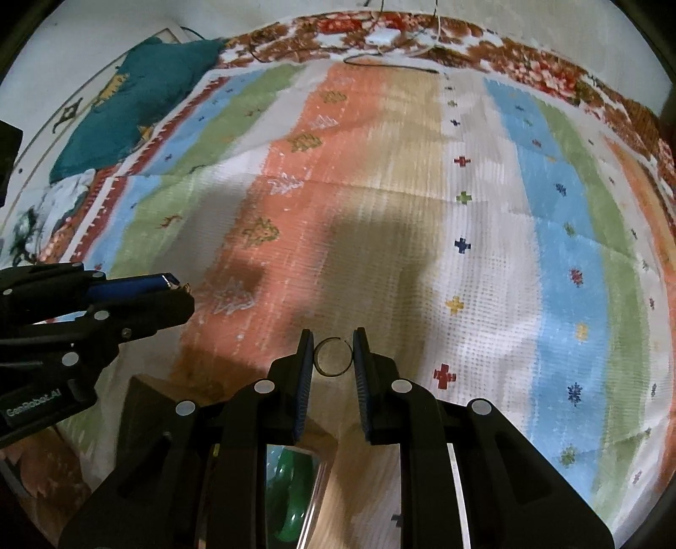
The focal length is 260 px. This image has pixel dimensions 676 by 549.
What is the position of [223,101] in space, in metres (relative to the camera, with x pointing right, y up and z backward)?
(-0.235, 0.364, -0.413)

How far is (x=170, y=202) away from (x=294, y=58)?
0.507 metres

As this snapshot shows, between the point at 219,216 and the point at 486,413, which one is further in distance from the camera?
the point at 219,216

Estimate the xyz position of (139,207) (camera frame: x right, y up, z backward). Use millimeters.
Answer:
(-297, 105, -299)

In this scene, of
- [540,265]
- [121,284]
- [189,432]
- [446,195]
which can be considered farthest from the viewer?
[446,195]

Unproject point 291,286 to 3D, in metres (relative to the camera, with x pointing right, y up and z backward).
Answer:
(-0.038, -0.008, -0.219)

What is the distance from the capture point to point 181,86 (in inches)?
18.21

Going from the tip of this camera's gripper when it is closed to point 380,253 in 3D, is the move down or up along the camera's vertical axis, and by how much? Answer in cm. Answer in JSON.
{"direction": "up", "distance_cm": 5.7}

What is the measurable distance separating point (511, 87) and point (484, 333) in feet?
1.802

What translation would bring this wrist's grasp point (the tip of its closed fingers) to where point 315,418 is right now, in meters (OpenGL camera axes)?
(-0.017, -0.068, -0.042)

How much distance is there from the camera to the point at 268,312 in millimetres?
210

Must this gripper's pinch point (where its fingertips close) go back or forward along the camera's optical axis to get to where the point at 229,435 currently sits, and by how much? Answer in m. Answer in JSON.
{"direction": "back", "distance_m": 0.073}

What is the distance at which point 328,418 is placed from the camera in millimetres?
170

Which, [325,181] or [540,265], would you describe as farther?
[325,181]

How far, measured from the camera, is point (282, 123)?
0.331 meters

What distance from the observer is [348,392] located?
0.579 feet

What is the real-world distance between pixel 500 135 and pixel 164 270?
0.466 metres

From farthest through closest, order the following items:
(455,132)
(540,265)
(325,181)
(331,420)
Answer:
(455,132) → (325,181) → (540,265) → (331,420)

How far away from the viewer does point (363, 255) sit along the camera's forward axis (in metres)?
0.224

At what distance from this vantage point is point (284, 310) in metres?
0.210

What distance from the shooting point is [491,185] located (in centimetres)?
23.5

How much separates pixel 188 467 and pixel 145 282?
0.097 metres

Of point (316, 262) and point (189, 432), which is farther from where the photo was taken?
point (316, 262)

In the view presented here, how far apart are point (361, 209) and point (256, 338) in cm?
15.1

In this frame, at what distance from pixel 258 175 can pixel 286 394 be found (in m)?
0.274

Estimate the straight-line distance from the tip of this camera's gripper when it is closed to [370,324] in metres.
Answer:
0.072

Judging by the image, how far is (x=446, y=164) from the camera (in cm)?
25.7
